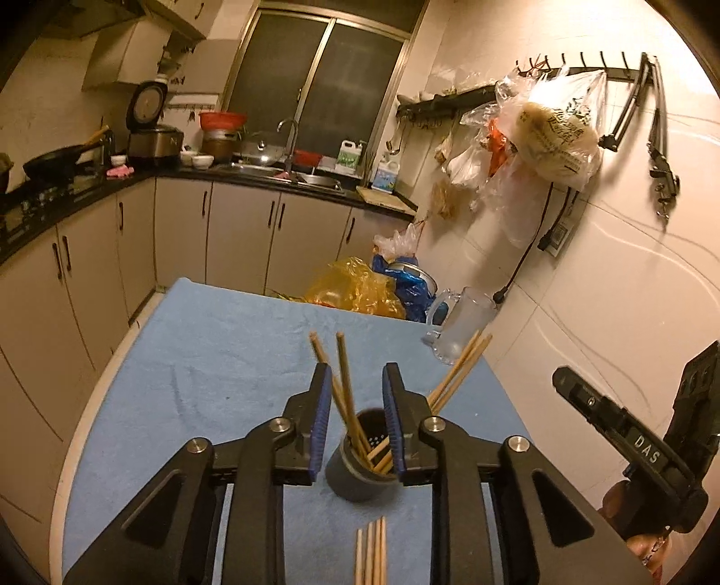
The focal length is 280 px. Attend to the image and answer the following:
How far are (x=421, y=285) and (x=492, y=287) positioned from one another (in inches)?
10.15

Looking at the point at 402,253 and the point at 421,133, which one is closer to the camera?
the point at 402,253

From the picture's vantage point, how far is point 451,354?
0.538 m

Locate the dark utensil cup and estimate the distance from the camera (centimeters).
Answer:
[360, 468], 21.8 centimeters

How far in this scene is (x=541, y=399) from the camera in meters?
0.525

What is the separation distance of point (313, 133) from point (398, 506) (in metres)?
1.977

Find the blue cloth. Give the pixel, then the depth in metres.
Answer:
[216, 360], 0.367 metres

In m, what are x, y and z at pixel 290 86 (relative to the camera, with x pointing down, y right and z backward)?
(-1.422, -0.448, -1.400)

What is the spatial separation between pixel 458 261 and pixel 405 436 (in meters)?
0.992

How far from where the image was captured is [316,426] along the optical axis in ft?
0.259

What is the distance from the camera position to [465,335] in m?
0.512

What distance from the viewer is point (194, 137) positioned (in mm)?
1367

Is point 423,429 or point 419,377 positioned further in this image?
point 419,377

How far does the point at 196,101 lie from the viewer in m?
1.232

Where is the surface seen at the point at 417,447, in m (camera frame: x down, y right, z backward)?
(0.042, 0.017, -0.069)

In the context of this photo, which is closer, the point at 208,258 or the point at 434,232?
the point at 434,232

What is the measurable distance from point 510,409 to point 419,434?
20.38 inches

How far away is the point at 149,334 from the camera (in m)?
0.350

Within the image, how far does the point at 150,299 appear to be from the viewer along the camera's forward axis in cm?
132.2
